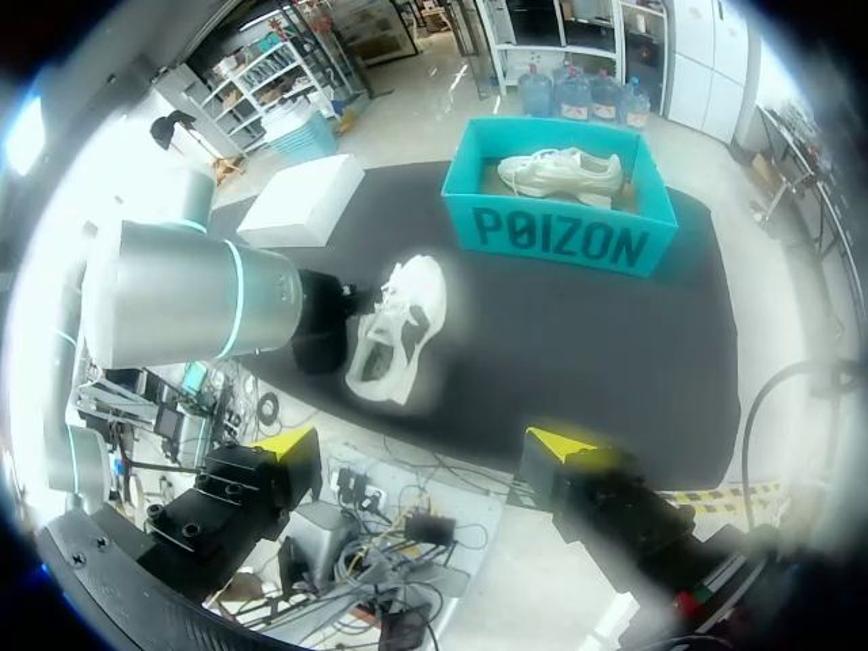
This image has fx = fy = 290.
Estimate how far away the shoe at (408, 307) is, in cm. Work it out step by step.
Actual size ≈ 27.8 cm
Edge pixels: (365, 397), (432, 259)
Apparent size = √((432 − 365)² + (397 − 259)²) = 153 px
Distance from the camera = focal length × actual size / apparent size = 290 × 27.8 / 153 = 52.7 cm
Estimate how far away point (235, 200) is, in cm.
301.1
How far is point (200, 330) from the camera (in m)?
0.147
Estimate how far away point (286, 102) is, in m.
1.805
